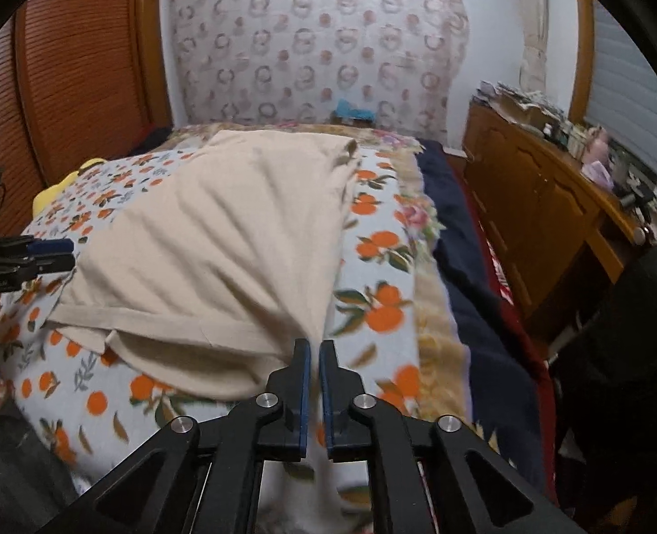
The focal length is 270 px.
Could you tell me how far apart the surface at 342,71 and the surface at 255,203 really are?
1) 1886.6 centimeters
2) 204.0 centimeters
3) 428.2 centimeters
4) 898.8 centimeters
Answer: 2)
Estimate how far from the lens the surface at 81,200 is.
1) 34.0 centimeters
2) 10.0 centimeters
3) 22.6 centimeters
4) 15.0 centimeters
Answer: 1)
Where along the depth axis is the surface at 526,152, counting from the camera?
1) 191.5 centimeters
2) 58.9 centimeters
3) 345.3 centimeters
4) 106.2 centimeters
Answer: 4)
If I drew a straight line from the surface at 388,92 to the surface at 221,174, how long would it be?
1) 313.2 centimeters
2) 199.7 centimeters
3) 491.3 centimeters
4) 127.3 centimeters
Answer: 2)
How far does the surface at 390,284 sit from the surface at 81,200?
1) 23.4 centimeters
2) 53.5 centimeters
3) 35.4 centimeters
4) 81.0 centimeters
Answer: 2)
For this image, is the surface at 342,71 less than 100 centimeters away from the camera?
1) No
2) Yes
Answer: 1)
